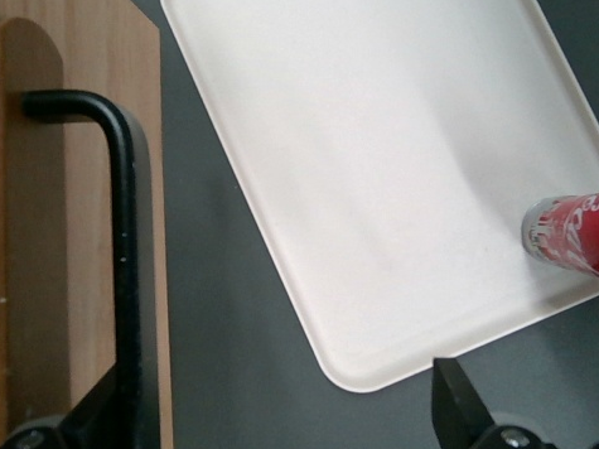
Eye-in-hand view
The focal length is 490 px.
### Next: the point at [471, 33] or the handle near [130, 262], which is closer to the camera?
the handle near [130, 262]

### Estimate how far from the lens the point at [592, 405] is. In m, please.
about 0.372 m

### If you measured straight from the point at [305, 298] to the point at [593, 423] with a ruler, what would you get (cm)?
about 24.2 cm

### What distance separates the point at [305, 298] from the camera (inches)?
about 15.6 in

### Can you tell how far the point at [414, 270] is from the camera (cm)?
about 38.5 cm

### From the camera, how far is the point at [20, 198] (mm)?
about 138 mm

